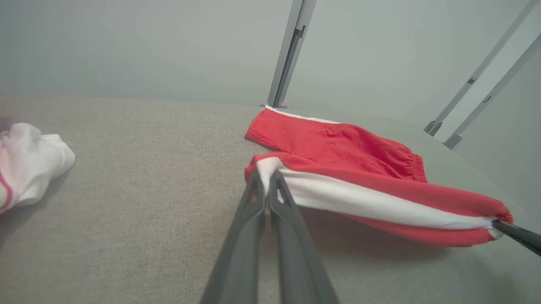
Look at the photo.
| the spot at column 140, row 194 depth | 0.215 meters |
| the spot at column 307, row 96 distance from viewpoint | 0.817 meters |
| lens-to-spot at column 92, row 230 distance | 0.178 meters |
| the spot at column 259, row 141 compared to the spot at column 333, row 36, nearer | The spot at column 259, row 141 |
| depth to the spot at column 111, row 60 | 0.531 meters |
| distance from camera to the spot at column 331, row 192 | 0.121 meters |
